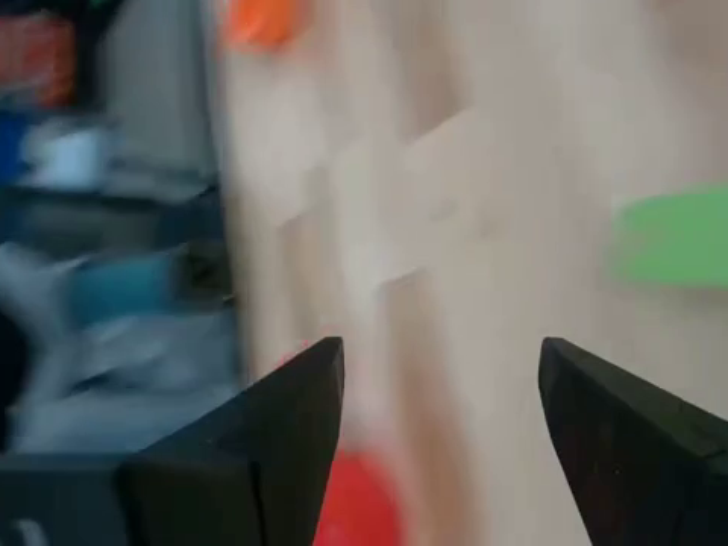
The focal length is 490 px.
In camera coordinates, the spot at pixel <683, 78> has a depth of 18.8 cm.
Of the spot at pixel <552, 420> and the spot at pixel <686, 64>, the one in front from the camera's view is the spot at pixel <552, 420>.
Between the spot at pixel <11, 41> and the spot at pixel <552, 420>, the distance is 287.3 cm.
In terms of distance to the camera, between the spot at pixel <639, 47> and the spot at pixel <316, 443> the larger belongs to the spot at pixel <639, 47>.
The distance from the camera to the spot at pixel <5, 41> comes out to 224.7 cm.
The distance from the spot at pixel <316, 443> to the spot at pixel <683, 78> is 20.3 cm.
The vector from the spot at pixel <5, 41> to the spot at pixel <639, 47> has a length of 280.1 cm.
